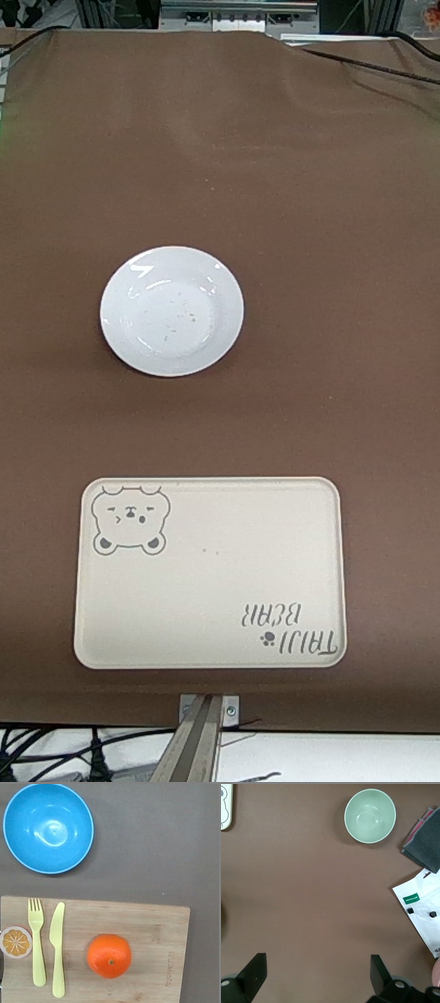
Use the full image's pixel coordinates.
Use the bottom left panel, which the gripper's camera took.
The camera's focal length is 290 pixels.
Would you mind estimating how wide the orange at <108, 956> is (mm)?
About 75 mm.

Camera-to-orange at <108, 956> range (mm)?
About 470 mm.

